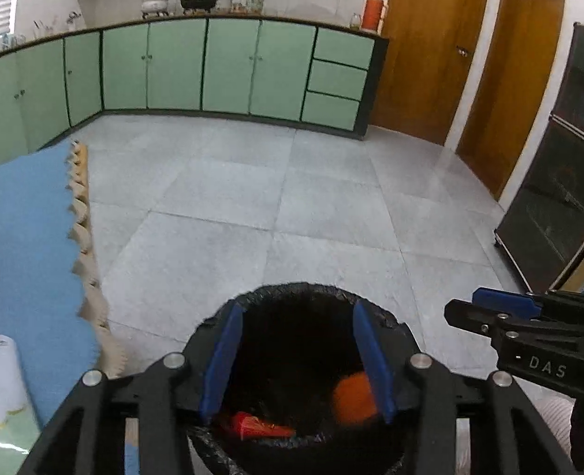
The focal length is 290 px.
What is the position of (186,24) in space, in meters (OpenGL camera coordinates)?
(-0.719, 1.423, -1.436)

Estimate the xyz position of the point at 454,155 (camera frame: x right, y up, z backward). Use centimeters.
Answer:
(145.9, 73.9, -221.5)

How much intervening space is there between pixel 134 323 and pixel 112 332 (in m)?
0.07

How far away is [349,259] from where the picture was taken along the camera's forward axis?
95.9 centimetres

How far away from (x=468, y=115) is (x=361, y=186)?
1.59m

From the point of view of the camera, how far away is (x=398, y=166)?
5.544ft

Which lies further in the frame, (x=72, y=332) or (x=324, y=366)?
(x=324, y=366)

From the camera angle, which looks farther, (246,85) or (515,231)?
(246,85)

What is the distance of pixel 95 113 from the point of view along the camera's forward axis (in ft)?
5.72

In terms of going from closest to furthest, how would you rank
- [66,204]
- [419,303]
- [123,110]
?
[66,204] → [419,303] → [123,110]

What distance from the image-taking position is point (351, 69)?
160.3 cm

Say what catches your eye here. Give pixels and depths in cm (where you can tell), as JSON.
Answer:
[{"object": "dark glass cabinet", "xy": [576, 193]}, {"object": "red printed packet", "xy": [258, 427], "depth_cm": 42.4}, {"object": "black bag", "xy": [296, 288], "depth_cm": 43.7}, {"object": "blue cover", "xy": [17, 235]}, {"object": "orange foam net", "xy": [354, 398]}]

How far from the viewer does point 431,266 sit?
994 mm

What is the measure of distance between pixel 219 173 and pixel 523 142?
6.491 ft

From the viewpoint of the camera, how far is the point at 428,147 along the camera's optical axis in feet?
7.23

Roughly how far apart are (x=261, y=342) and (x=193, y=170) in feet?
3.45

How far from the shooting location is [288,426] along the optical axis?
0.46 meters

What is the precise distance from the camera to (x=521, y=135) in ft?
4.71
